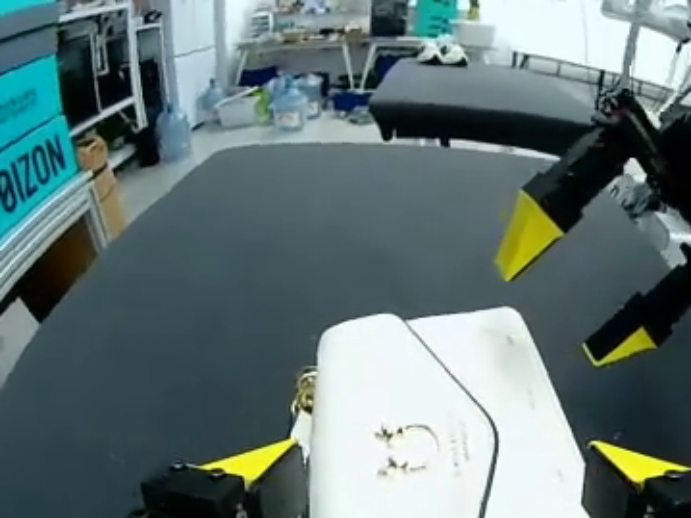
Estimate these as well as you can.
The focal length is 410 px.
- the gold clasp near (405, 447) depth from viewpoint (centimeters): 17.2
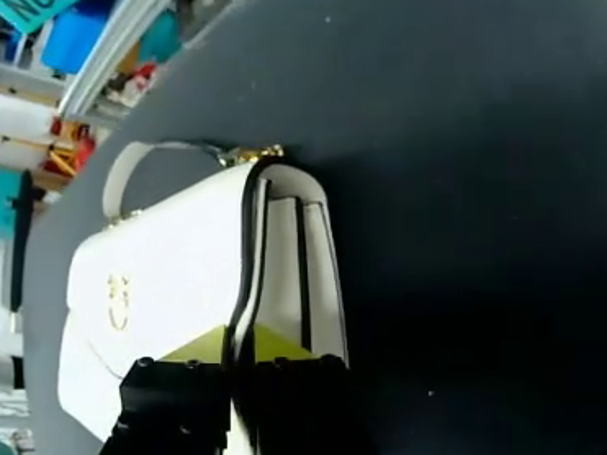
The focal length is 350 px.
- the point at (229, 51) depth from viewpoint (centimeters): 21.0
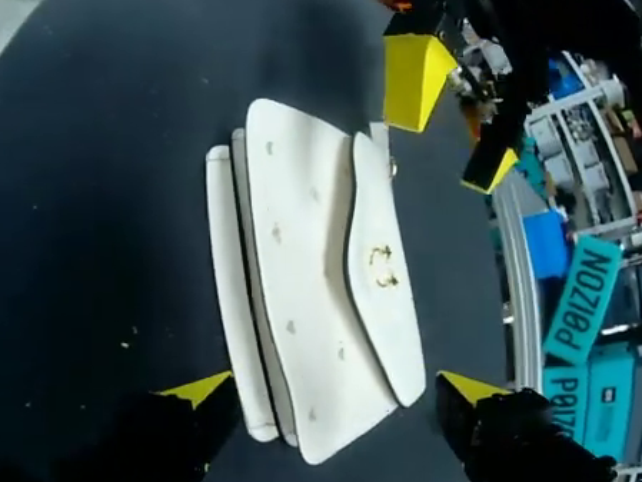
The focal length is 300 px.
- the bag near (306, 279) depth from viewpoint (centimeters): 15.4
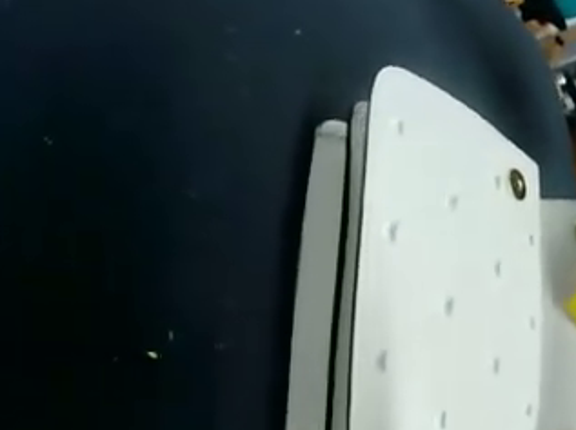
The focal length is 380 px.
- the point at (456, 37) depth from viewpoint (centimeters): 35.2
